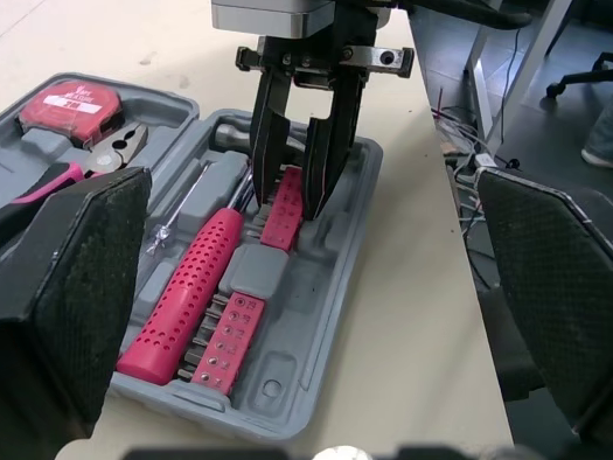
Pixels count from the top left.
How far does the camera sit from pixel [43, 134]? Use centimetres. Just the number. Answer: 28
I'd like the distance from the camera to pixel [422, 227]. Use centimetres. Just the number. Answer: 27
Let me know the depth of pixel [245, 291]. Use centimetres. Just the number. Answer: 21
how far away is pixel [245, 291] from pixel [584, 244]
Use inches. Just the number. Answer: 6
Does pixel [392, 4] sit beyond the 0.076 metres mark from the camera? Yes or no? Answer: Yes
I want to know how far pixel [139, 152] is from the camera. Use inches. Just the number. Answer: 11
